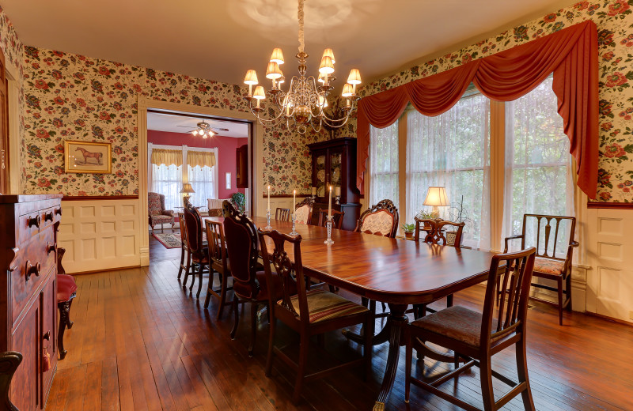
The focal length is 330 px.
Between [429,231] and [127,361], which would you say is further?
[429,231]

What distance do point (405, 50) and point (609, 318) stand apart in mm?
3436

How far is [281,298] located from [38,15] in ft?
12.1

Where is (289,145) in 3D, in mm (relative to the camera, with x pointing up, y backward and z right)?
(1114, -6094, -502)

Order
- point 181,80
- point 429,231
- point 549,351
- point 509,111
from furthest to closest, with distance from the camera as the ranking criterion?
1. point 181,80
2. point 509,111
3. point 429,231
4. point 549,351

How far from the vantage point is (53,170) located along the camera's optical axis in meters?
4.23

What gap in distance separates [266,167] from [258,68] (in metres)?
1.75

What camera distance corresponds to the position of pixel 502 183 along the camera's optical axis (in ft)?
11.6

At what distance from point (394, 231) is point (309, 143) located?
3.65 meters

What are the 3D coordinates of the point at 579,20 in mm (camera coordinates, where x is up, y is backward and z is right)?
(1669, -2979, 2367)

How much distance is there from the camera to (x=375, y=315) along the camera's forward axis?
7.44ft

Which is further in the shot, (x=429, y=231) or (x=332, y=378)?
(x=429, y=231)

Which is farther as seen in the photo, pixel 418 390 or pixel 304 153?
pixel 304 153

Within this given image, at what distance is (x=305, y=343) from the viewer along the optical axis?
1.75 m

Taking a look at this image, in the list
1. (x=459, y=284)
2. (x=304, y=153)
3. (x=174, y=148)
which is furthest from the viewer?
(x=174, y=148)

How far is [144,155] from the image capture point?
4793 mm

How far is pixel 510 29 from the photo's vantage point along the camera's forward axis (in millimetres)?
3457

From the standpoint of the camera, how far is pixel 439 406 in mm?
1720

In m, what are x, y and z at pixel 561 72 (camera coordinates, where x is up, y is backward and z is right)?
(1.20, -2.98, 2.20)

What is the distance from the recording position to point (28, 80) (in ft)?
13.2

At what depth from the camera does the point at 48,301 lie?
166cm

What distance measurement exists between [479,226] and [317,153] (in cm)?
307

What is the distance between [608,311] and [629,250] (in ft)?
1.83
